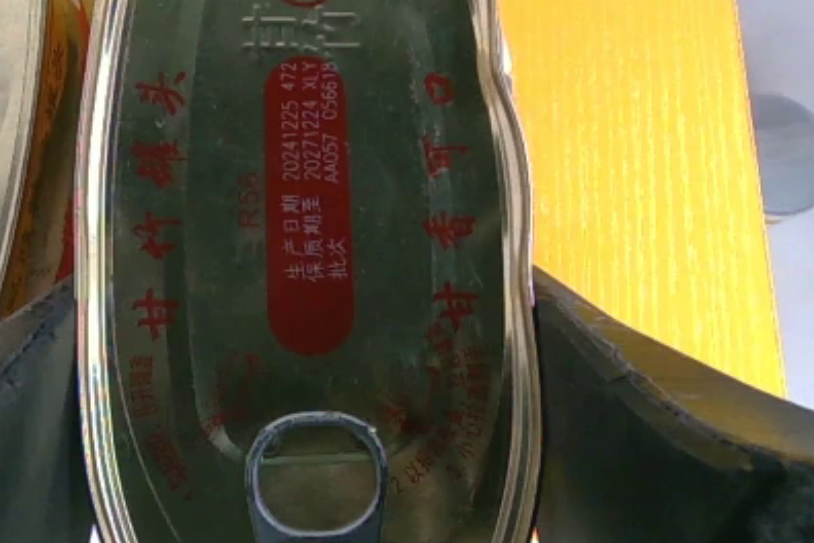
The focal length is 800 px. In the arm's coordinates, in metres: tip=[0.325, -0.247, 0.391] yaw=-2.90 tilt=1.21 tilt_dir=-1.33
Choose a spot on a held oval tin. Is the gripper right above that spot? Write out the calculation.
Held oval tin: at (309, 221)
Spot straight below the gripper: (312, 280)
Error right in the picture ≈ 0.000 m
Error up in the picture ≈ 0.007 m
Picture right, in the arm's axes = (cos(yaw), sin(yaw)) = (cos(-2.90), sin(-2.90)) = (-0.971, -0.239)
Picture up, in the arm's axes = (-sin(yaw), cos(yaw)) = (0.239, -0.971)
Move = error right × picture right + error up × picture up = 0.000 × (-0.971, -0.239) + 0.007 × (0.239, -0.971) = (0.002, -0.007) m
Goal = tip + move = (0.325, -0.247) + (0.002, -0.007) = (0.327, -0.254) m
Length of the move = √(0.002² + (-0.007)²) = 0.007 m
Lined up (within 0.02 m)? 0.007 < 0.02, so yes
